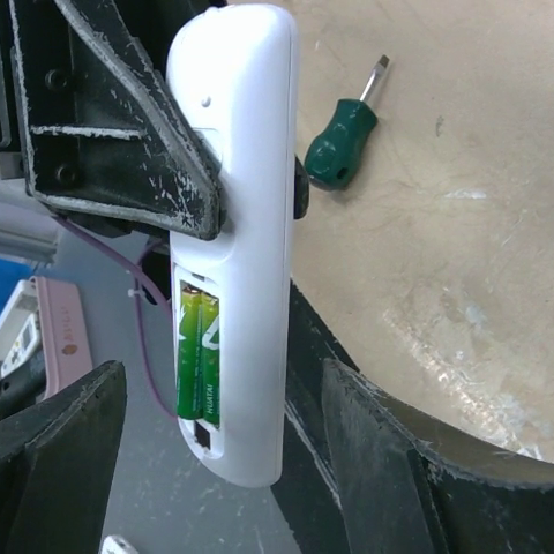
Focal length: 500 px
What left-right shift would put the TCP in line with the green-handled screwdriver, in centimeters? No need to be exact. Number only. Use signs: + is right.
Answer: 8
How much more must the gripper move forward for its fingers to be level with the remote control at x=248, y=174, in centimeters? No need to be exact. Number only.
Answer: 2
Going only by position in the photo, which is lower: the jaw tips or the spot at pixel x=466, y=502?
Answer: the spot at pixel x=466, y=502
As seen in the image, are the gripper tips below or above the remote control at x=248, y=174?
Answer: below
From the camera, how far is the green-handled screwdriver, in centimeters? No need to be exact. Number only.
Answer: 33
